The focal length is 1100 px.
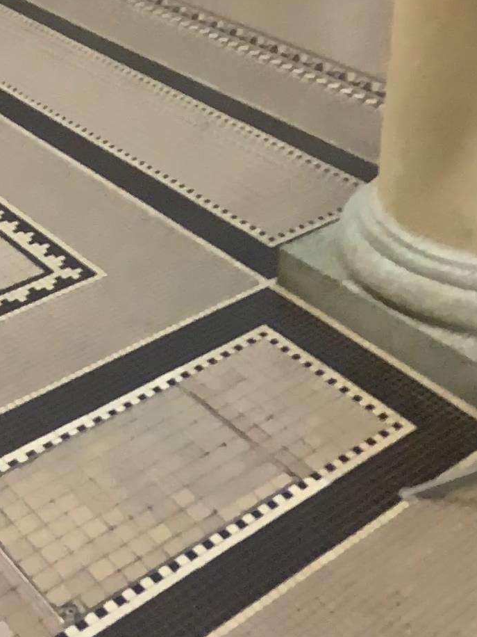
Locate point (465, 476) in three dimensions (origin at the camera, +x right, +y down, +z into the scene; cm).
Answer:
(45, 31, 223)

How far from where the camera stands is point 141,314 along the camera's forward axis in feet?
8.83

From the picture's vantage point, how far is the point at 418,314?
98.4 inches

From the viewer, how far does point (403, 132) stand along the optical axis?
8.04ft

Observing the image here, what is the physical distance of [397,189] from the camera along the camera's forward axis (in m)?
2.51

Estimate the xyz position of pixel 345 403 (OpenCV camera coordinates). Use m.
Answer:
(0.23, 0.18, 2.42)

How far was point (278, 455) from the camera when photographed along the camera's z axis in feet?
7.51

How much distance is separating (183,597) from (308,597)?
0.71 feet

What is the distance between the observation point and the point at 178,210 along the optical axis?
3125 mm

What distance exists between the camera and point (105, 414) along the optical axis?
2.39m

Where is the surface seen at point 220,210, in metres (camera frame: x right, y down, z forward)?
(-0.05, -0.31, 3.13)

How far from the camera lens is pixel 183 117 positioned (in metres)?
3.68

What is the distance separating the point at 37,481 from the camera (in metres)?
2.22
